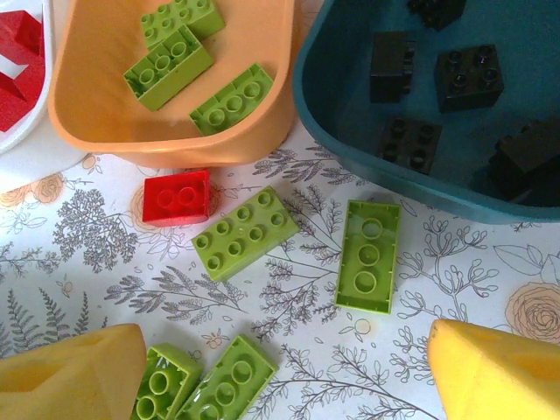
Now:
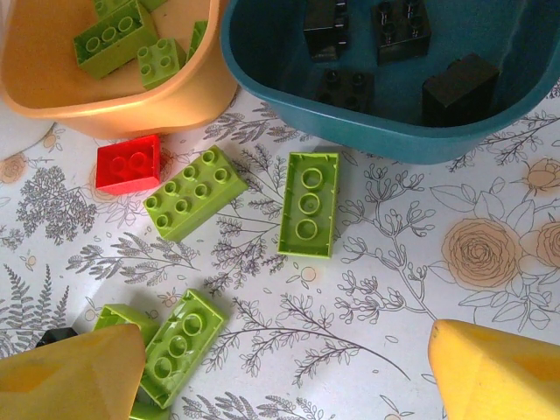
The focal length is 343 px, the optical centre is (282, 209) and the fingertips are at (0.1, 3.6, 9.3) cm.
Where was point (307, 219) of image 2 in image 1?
[366, 271]
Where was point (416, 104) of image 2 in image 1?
[483, 158]
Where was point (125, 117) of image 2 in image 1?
[180, 155]
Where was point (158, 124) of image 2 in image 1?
[211, 160]
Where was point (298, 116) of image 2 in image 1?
[363, 169]
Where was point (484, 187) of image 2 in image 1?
[552, 251]
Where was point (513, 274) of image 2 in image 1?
out of view
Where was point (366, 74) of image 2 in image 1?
[435, 127]
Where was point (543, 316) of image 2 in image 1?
out of view
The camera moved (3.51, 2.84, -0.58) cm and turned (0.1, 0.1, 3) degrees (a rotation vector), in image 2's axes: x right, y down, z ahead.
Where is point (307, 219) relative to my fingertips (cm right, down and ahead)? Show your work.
Match in image 1: (366, 271)
Lens distortion: small
Corrected for the turn = (366, 271) rotated by (-0.1, -0.1, -3) degrees = (369, 267)
Shift in x = 369 - 307 = 62 px
Pixels from centre = 369 - 282 = 87 px
Depth = (focal length * move right - pixels from centre * move ahead) / shift = (343 * 3.51 - 87 * (-0.58)) / 62 = (1203.93 - (-50.46)) / 62 = 1254.39 / 62 = 20.2 cm
Right of the camera = (x - centre x) * depth / focal length = (307 - 282) * 20.2 / 343 = 1.5 cm
Down from the camera = (y - centre y) * depth / focal length = (219 - 209) * 20.2 / 343 = 0.6 cm
From the fingertips = (right, down, depth) - fingertips = (1.5, 0.6, 20.2) - (0.1, 3.6, 9.3) = (1.4, -3.0, 10.9) cm
Between the fingers? no
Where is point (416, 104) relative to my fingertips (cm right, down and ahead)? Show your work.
Match in image 1: (483, 158)
Lens distortion: small
Corrected for the turn = (483, 158) rotated by (-0.1, -0.1, -3) degrees = (479, 148)
Shift in x = 479 - 416 = 63 px
Pixels from centre = 479 - 282 = 197 px
Depth = (focal length * move right - pixels from centre * move ahead) / shift = (343 * 3.51 - 197 * (-0.58)) / 63 = (1203.93 - (-114.26)) / 63 = 1318.19 / 63 = 20.9 cm
Right of the camera = (x - centre x) * depth / focal length = (416 - 282) * 20.9 / 343 = 8.2 cm
Down from the camera = (y - centre y) * depth / focal length = (104 - 209) * 20.9 / 343 = -6.4 cm
From the fingertips = (right, down, depth) - fingertips = (8.2, -6.4, 20.9) - (0.1, 3.6, 9.3) = (8.1, -10.0, 11.6) cm
Between the fingers? no
